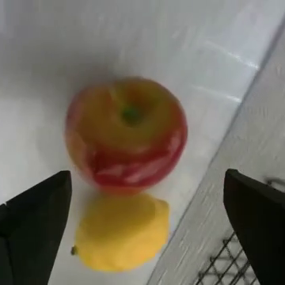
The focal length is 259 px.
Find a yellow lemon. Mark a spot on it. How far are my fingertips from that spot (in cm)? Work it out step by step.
Where the fingertips would meet: at (153, 185), depth ≈ 10.9 cm
Yellow lemon: at (120, 232), depth ≈ 16.4 cm
Forward = object depth - fingertip depth = 16.4 - 10.9 = 5.5 cm
Right of the fingertips ≈ -1.6 cm
Down from the fingertips ≈ 4.0 cm
Total distance = sqrt(forward^2 + right^2 + down^2) = sqrt(5.5^2 + (-1.6)^2 + 4.0^2) = 7.0 cm
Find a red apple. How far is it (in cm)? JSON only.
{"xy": [126, 134], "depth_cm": 12.0}
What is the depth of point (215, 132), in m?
0.19
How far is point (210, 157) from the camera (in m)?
0.20
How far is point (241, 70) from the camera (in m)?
0.17
